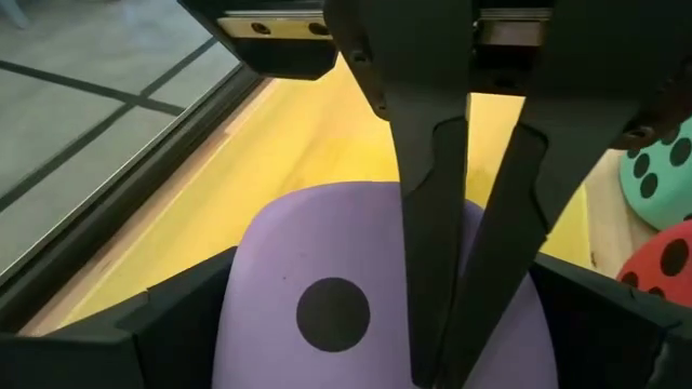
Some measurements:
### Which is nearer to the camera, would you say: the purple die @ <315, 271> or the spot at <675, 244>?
the purple die @ <315, 271>

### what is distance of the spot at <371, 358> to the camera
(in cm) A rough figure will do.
about 7 cm

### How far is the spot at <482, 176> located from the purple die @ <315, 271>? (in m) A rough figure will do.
about 0.23 m

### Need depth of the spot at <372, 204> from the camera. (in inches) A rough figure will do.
about 3 in

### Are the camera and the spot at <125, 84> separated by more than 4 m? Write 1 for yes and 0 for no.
0

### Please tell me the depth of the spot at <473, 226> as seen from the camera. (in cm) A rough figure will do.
about 7 cm

